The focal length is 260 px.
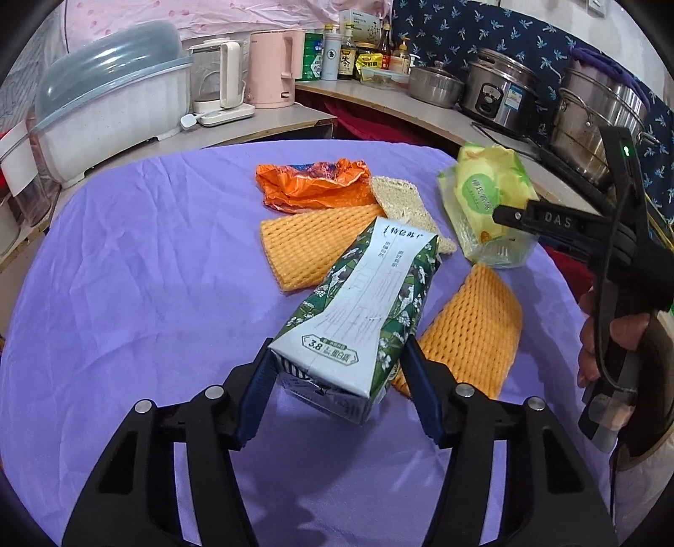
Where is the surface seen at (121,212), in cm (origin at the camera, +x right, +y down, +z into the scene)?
(-24.5, -6.8, 21.0)

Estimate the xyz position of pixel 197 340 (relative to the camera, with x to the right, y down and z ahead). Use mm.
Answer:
(-89, 43, 143)

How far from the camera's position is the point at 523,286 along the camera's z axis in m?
0.218

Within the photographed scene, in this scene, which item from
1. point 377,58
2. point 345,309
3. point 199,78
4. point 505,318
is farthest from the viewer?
point 377,58

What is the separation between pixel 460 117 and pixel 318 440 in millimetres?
814

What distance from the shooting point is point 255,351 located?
146mm

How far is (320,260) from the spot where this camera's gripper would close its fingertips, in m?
0.071

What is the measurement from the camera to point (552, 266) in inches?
10.01

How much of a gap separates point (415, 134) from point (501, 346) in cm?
52.5

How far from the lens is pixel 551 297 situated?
0.216m

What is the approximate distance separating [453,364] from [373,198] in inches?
6.45

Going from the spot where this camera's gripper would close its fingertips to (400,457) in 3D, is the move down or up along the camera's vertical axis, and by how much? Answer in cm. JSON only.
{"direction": "down", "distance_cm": 6.7}

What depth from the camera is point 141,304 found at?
5.88 inches

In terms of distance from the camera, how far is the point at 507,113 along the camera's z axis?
532 mm

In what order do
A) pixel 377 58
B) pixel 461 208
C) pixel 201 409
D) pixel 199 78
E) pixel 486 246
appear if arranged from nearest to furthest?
pixel 201 409 → pixel 486 246 → pixel 461 208 → pixel 199 78 → pixel 377 58

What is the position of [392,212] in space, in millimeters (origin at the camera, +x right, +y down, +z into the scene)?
(48, -52, 217)

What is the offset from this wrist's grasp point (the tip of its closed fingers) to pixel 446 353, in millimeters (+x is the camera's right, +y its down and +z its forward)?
(69, 16, 18)

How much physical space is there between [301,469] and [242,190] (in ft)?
0.831

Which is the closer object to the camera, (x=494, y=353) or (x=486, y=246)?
(x=494, y=353)

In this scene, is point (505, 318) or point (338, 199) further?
point (338, 199)

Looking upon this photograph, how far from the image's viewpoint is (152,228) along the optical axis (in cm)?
20.1

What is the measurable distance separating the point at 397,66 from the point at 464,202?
94.0cm

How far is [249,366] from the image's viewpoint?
0.296ft

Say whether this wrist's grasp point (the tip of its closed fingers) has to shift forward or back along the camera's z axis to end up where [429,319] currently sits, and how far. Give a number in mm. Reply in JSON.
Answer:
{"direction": "forward", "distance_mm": 48}

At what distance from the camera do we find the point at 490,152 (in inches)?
8.39

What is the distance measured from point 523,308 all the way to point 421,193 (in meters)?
0.181

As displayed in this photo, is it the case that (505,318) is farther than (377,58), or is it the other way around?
(377,58)
